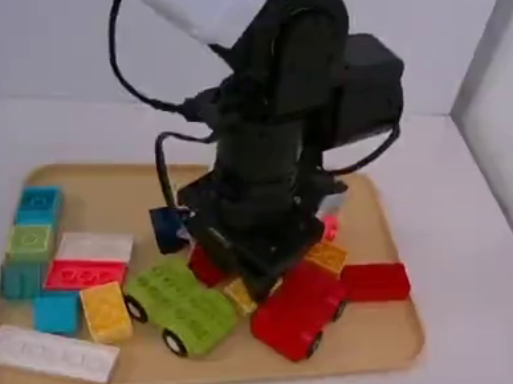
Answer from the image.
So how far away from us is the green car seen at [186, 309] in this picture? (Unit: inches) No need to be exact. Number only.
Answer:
18
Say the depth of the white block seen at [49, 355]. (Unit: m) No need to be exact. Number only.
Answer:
0.41
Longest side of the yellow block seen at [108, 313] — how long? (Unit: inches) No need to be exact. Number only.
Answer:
2
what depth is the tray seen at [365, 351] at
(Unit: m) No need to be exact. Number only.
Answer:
0.48
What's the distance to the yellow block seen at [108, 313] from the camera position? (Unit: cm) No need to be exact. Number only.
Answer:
44
